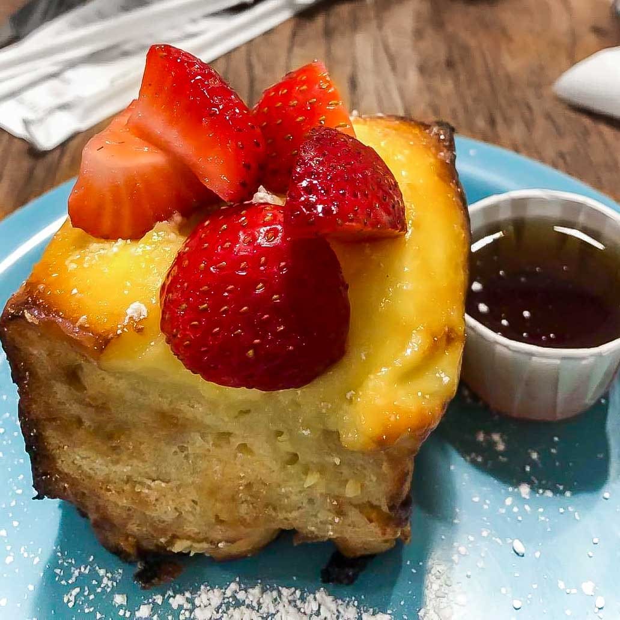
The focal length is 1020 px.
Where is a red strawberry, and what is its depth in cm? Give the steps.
Location: (254, 301)
Edges: (181, 247), (336, 361)
Span in the image = √((336 − 181)² + (361 − 247)²) = 192 px
Actual span ≈ 3.0 cm
Depth = focal length × actual span / span in the image = 1020 × 3.0 / 192 = 15.9 cm
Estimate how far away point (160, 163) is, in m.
0.176
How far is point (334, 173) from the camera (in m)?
0.162
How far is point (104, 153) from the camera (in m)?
0.177
